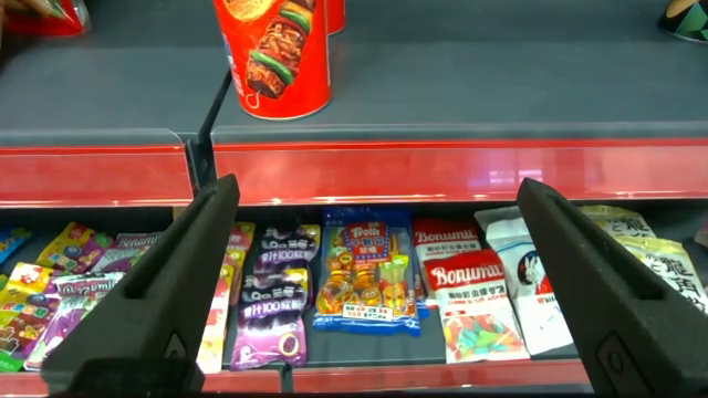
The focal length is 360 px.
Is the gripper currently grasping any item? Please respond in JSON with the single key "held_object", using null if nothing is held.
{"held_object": null}
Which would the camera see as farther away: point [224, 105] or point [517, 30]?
point [517, 30]
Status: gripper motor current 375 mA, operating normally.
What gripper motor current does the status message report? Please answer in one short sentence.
The reported gripper motor current is 375 mA.
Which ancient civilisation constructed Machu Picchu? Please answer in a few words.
The Inca civilisation
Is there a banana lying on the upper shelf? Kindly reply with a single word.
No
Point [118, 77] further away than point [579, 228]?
yes
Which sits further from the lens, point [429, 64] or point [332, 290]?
point [332, 290]
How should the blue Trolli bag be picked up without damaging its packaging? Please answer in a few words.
Pinch it gently by the top edge.
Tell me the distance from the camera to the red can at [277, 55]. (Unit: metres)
0.212m
